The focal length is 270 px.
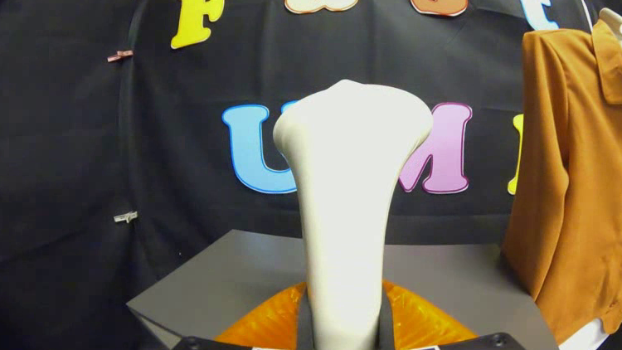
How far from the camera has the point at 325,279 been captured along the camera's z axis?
0.11 meters

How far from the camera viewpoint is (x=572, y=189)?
20.1 centimetres

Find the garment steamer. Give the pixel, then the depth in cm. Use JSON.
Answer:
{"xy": [347, 214], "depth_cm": 11.2}

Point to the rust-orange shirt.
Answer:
[598, 189]

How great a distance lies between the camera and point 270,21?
2.412 ft

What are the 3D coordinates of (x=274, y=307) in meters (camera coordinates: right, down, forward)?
(-0.019, 0.069, 0.110)

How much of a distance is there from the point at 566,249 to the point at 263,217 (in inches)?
33.06

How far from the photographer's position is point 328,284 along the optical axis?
107mm

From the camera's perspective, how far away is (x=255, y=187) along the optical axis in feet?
2.89

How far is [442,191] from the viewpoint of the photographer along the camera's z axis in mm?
746

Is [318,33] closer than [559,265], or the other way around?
[559,265]

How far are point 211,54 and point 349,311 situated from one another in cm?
93.2

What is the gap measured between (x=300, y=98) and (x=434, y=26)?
0.49 meters

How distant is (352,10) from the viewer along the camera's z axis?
0.69 metres

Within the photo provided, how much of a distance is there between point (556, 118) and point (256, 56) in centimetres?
80.4

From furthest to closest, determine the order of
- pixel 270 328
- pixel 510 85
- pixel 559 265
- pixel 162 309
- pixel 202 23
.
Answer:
pixel 202 23
pixel 510 85
pixel 162 309
pixel 559 265
pixel 270 328

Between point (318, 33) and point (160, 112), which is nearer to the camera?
point (318, 33)

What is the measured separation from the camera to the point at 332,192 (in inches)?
4.49

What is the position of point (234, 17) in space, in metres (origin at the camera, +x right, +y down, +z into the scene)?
(-0.280, -0.600, 0.742)
